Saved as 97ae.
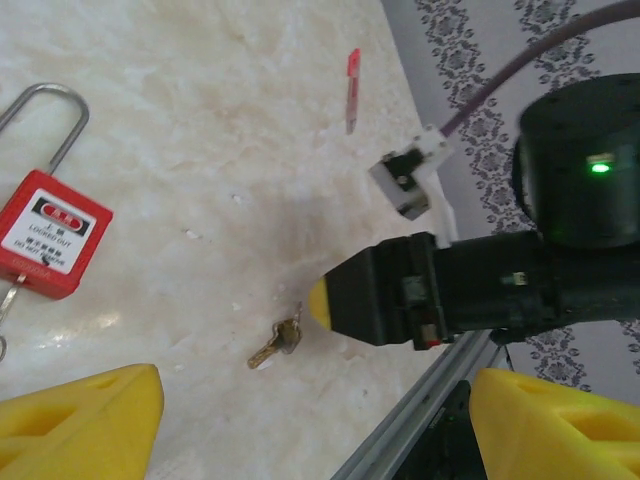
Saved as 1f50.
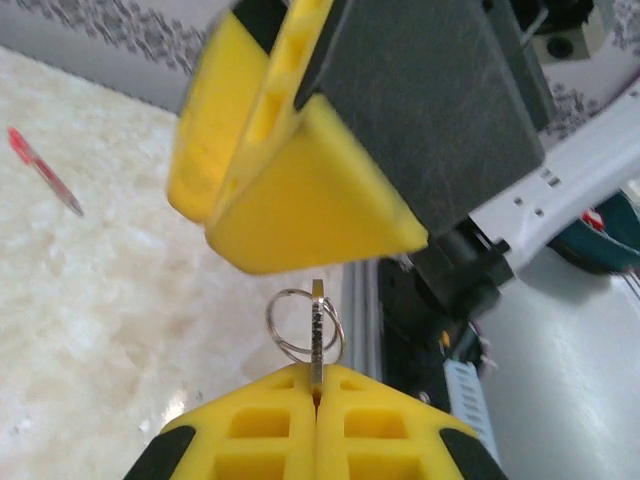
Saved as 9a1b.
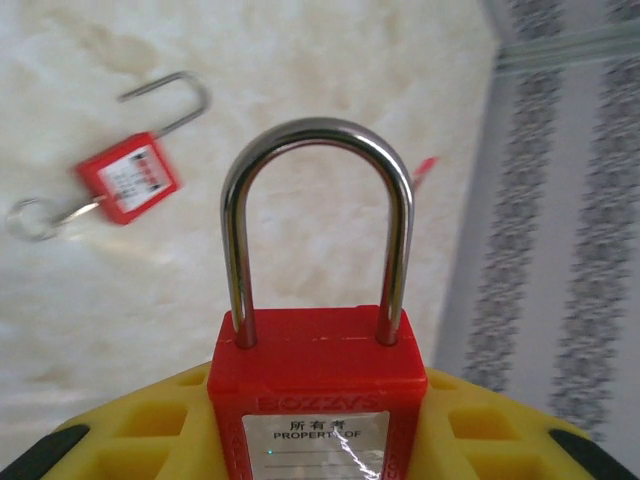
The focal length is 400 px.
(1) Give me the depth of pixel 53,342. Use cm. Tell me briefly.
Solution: From the lens, pixel 53,342 is about 21.9 cm away.
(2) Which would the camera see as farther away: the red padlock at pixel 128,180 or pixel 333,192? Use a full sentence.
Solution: Comparing how far the red padlock at pixel 128,180 and pixel 333,192 are from the camera, the farther is pixel 333,192.
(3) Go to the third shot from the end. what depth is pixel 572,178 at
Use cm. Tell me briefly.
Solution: The distance from the camera to pixel 572,178 is 16.4 cm.
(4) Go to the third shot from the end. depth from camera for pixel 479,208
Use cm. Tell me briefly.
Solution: From the lens, pixel 479,208 is about 66.1 cm away.
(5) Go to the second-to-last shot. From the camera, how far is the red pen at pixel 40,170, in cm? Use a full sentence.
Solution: Measured from the camera, the red pen at pixel 40,170 is 40.1 cm away.
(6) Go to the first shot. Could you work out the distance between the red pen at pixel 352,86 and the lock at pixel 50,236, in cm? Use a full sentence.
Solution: The straight-line distance between the red pen at pixel 352,86 and the lock at pixel 50,236 is 39.1 cm.
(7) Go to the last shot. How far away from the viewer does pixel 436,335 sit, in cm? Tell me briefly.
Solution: Pixel 436,335 lies at roughly 65.8 cm from the camera.
